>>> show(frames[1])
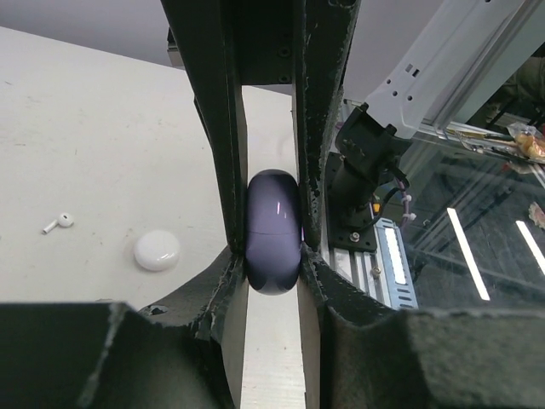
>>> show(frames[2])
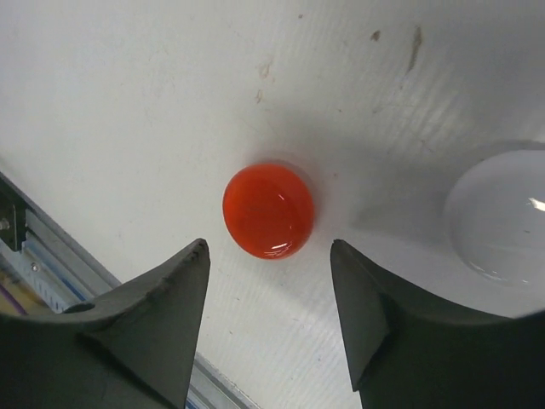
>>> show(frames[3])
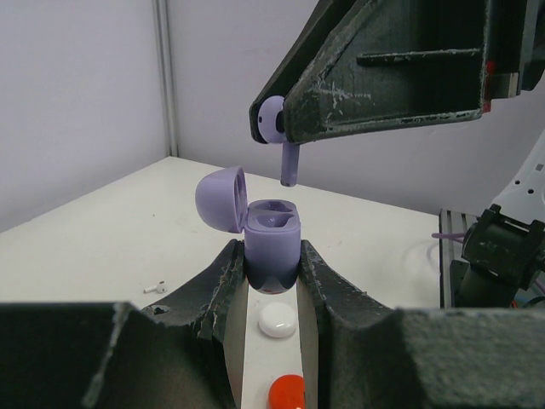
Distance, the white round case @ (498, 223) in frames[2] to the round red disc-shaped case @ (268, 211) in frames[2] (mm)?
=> My estimate is 94 mm.
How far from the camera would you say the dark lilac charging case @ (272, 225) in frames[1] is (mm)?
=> Maybe 113 mm.
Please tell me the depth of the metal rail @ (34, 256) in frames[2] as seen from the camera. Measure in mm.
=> Its depth is about 360 mm.
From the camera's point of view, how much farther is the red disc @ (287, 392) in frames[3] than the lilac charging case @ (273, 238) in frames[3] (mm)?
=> Something like 217 mm.
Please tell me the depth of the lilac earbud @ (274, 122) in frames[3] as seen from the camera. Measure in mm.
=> The lilac earbud @ (274, 122) in frames[3] sits about 111 mm away.
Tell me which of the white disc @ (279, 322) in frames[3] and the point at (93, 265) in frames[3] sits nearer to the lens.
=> The white disc @ (279, 322) in frames[3] is closer to the camera.
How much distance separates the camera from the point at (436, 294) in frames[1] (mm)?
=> Estimated at 446 mm.
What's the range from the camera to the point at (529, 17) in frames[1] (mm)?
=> It's roughly 586 mm from the lens.
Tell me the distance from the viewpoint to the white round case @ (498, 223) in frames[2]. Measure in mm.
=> It's about 126 mm away.
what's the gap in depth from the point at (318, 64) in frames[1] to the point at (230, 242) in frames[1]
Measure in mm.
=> by 23 mm
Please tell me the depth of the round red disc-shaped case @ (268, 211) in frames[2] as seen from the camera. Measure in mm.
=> Estimated at 156 mm.
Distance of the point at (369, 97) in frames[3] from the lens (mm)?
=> 115 mm, roughly.
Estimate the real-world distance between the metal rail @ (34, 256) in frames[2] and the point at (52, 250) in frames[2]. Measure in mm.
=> That's roughly 47 mm.
